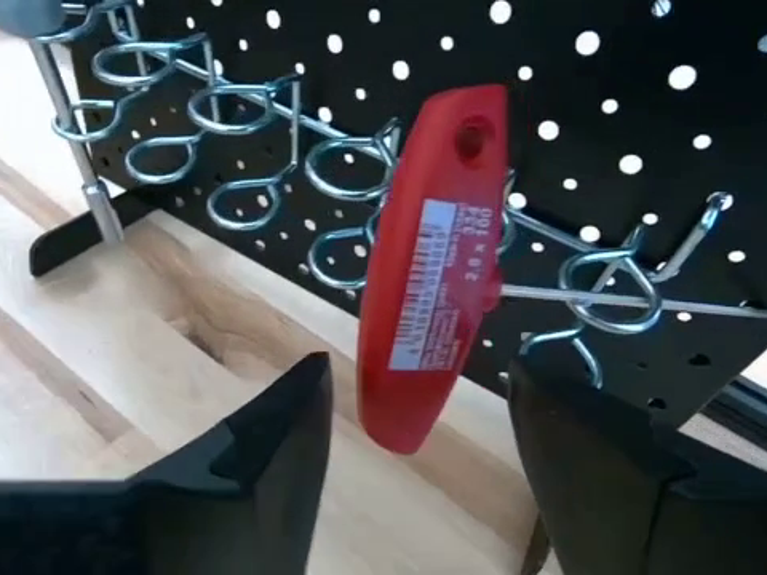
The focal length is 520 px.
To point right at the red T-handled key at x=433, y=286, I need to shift 0 cm to the right and 2 cm up.
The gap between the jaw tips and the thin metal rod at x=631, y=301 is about 8 cm.
